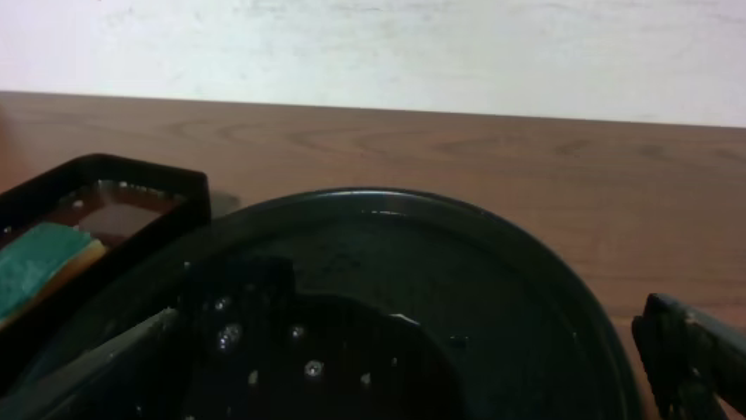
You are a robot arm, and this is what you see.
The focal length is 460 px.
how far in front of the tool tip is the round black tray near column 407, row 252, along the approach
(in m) Approx. 0.239 m
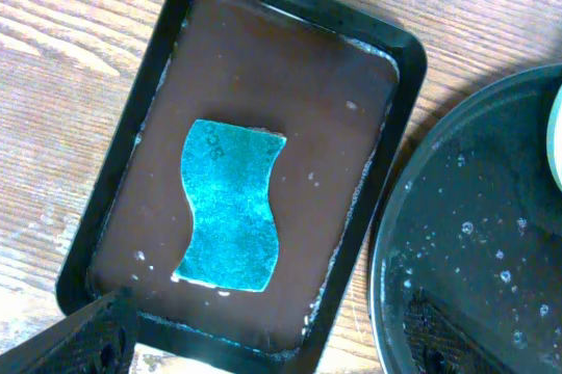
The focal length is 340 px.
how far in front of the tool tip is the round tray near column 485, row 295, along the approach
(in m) Approx. 0.145 m
